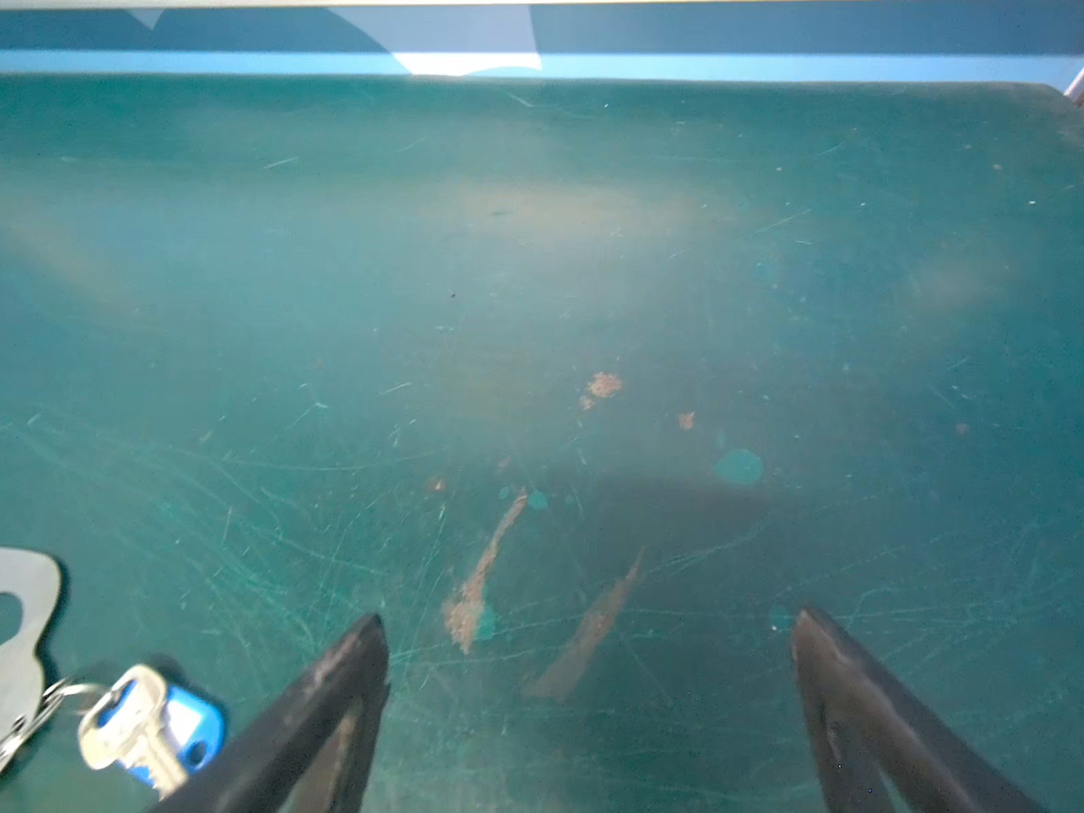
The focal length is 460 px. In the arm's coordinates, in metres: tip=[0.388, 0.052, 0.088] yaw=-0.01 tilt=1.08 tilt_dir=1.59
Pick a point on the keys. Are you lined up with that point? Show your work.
Keys: pixel (143, 724)
Where the gripper would land, going straight down: (587, 663)
Error right in the image ≈ -0.153 m
Error up in the image ≈ -0.016 m
Image right, in the arm's axes = (cos(yaw), sin(yaw)) = (cos(-0.01), sin(-0.01)) = (1.000, -0.010)
Image up, in the arm's axes = (-sin(yaw), cos(yaw)) = (0.010, 1.000)
Move = error right * image right + error up * image up = -0.153 * (1.000, -0.010) + (-0.016) * (0.010, 1.000) = (-0.153, -0.014) m
Target = tip + move = (0.388, 0.052) + (-0.153, -0.014) = (0.235, 0.038) m
Distance to move = sqrt((-0.153)^2 + (-0.014)^2) = 0.154 m
Lined up (within 0.02 m)? 0.154 >= 0.02, so no
